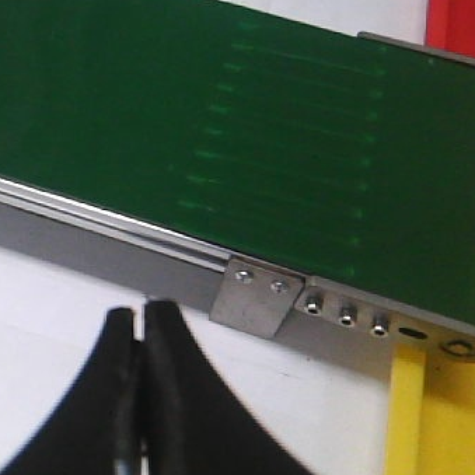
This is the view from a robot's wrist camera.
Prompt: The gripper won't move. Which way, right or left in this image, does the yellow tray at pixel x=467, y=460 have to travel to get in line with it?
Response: Left

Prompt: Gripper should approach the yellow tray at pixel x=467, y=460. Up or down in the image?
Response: Down

